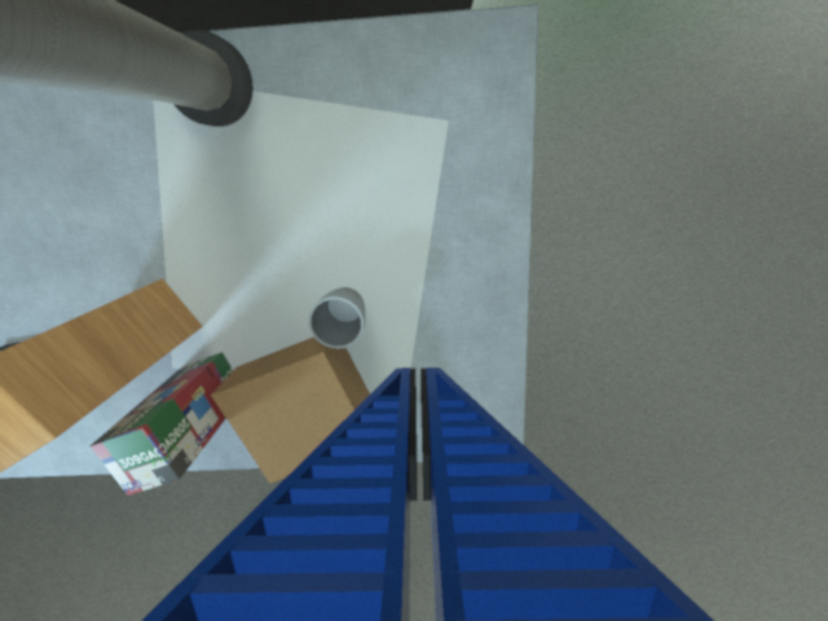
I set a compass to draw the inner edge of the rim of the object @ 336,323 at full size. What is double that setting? 5.8 centimetres
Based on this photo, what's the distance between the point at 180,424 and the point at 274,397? 10.2 centimetres
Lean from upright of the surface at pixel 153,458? 90°
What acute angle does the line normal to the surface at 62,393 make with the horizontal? 0°
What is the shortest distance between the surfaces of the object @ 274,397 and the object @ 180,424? 0.7 centimetres
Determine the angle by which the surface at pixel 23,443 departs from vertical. 90°
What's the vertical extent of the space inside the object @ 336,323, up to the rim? 6.1 centimetres
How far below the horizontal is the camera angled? 70°
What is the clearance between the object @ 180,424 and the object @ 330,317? 15.5 centimetres
